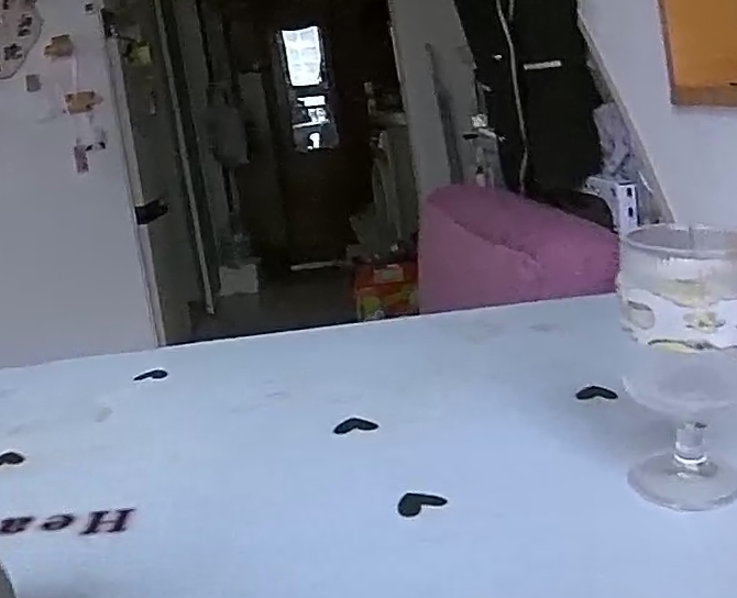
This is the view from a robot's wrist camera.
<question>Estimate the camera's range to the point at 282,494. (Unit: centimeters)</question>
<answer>41.8 centimeters</answer>
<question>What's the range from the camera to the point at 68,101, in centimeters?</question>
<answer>282.0 centimeters</answer>
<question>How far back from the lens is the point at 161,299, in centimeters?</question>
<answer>313.8 centimeters</answer>
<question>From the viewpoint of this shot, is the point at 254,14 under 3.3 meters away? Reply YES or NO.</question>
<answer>NO</answer>
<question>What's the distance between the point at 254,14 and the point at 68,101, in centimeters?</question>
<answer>207.7 centimeters</answer>
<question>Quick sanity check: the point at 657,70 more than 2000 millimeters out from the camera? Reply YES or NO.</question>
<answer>NO</answer>
